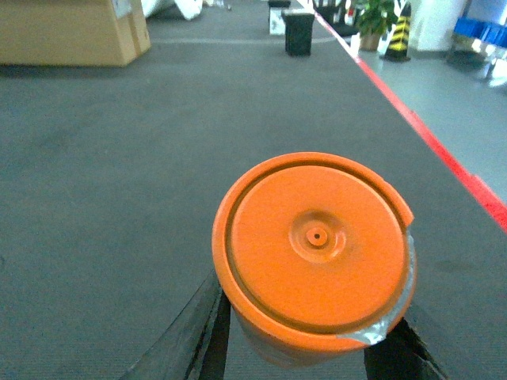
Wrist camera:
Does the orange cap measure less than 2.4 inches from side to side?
Yes
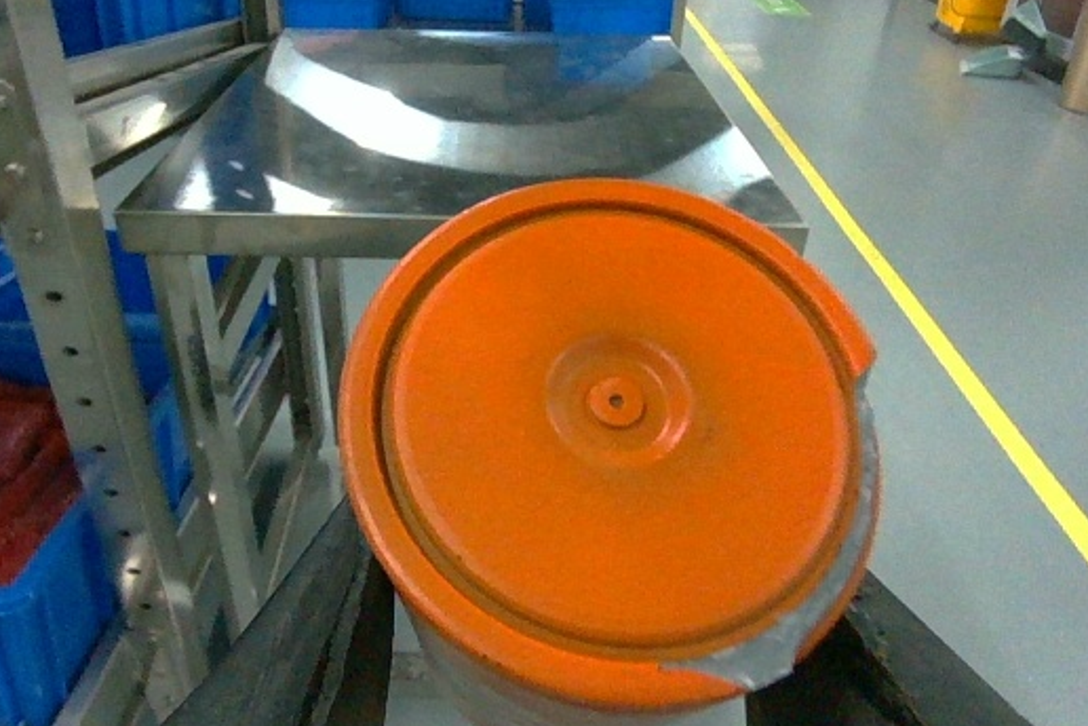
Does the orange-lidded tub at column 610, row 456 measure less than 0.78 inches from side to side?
No
